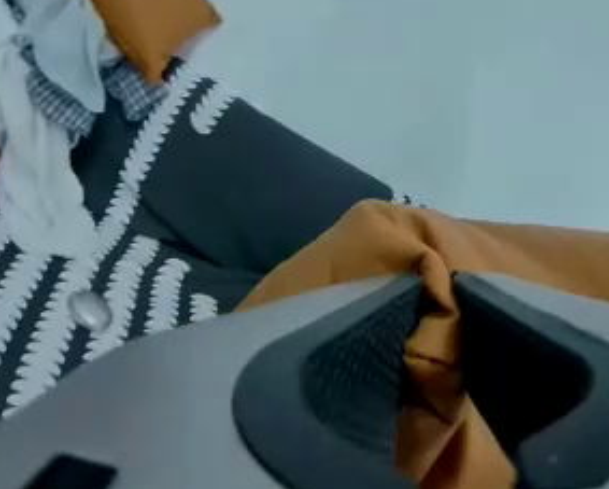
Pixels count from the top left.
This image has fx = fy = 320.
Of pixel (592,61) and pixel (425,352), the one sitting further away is pixel (592,61).
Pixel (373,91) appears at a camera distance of 63.9 cm.
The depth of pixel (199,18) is 48.6 cm.
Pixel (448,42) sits 57.2 cm from the camera.
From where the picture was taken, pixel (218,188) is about 63.9 cm away.
